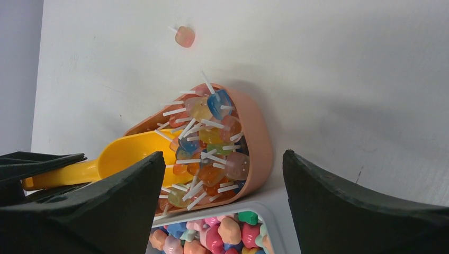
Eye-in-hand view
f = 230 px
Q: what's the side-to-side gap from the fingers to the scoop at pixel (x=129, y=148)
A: left 9.7 centimeters
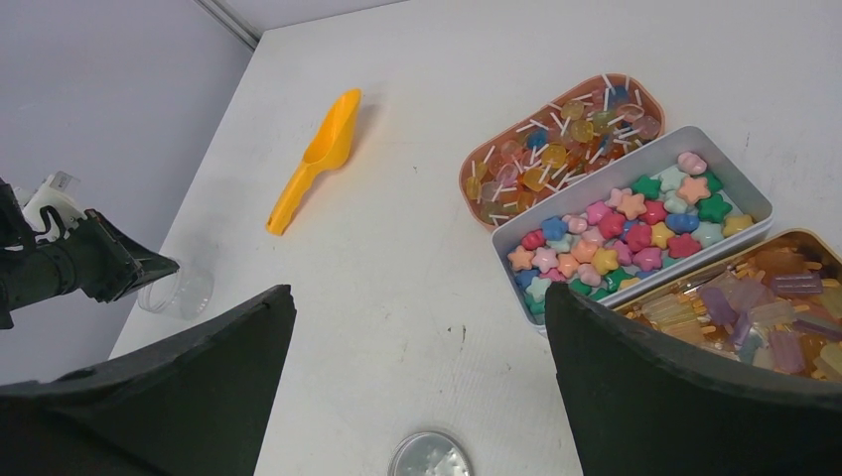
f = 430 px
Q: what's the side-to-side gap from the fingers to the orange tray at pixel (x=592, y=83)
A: right 16.4 centimeters
